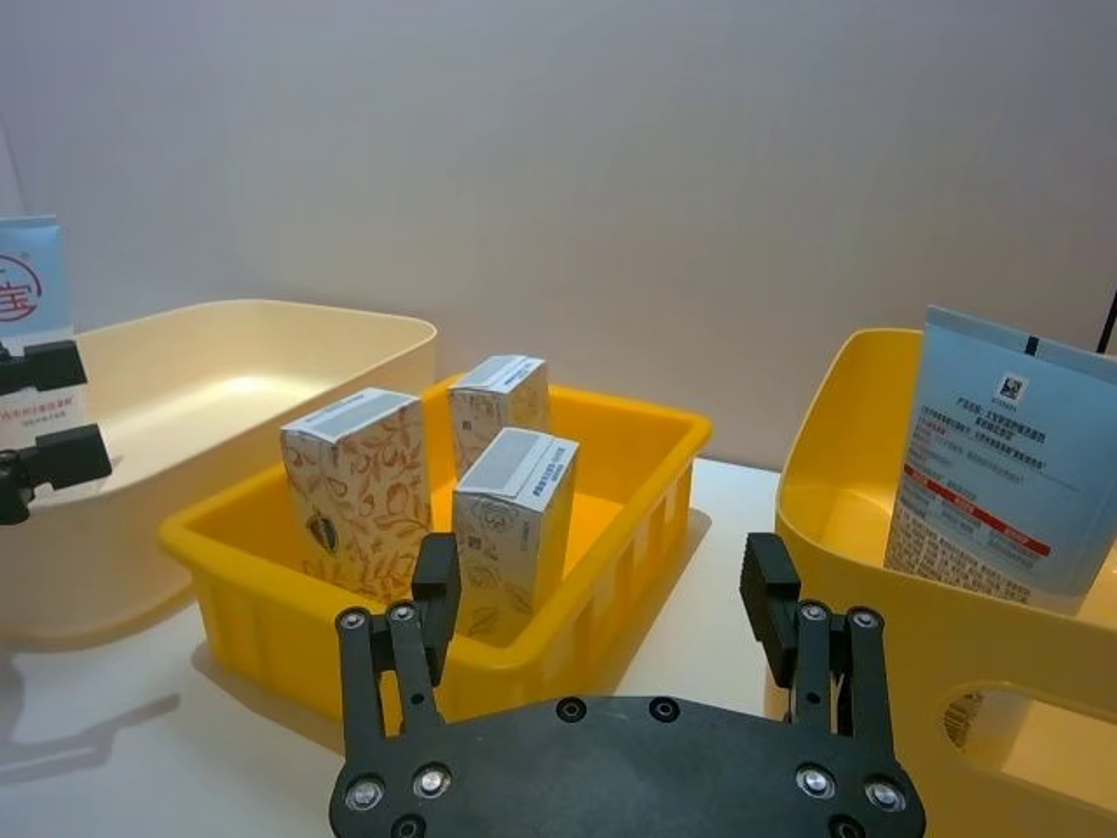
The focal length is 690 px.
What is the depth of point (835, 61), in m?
0.405
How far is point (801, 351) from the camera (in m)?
0.473
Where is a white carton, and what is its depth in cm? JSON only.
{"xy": [501, 393], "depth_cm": 34.9}
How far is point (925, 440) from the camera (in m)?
0.222
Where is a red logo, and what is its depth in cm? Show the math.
Location: (21, 288)
Opposite edges: (20, 261), (20, 318)
Size in pixels = 318 - 261 = 57 px
True size ≈ 3.3 cm
Distance from the camera = focal length · true size / size in pixels = 690 · 3.3 / 57 = 39.9 cm
